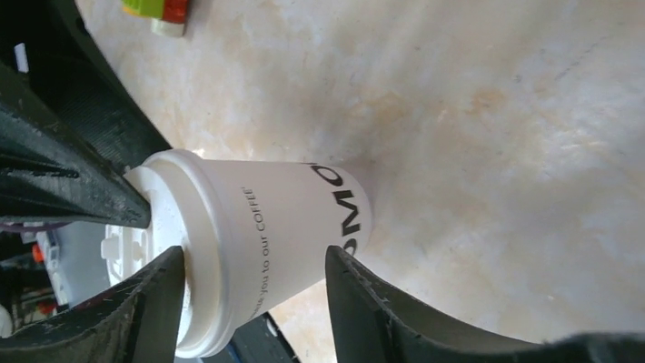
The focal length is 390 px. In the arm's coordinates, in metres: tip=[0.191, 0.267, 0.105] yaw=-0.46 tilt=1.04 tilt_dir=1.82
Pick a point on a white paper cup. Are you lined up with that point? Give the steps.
White paper cup: pixel (254, 215)
Spot straight below the gripper: (256, 253)
Error right in the image ≈ -0.008 m
Error up in the image ≈ 0.013 m
Image right, in the arm's axes = (cos(yaw), sin(yaw)) = (cos(-0.46), sin(-0.46)) = (0.896, -0.444)
Image up, in the arm's axes = (-sin(yaw), cos(yaw)) = (0.444, 0.896)
Move = error right × image right + error up × image up = -0.008 × (0.896, -0.444) + 0.013 × (0.444, 0.896) = (-0.001, 0.015) m
Goal = tip + move = (0.191, 0.267) + (-0.001, 0.015) = (0.190, 0.282) m
Length of the move = √((-0.001)² + 0.015²) = 0.015 m
Lined up (within 0.02 m)? 0.015 < 0.02, so yes
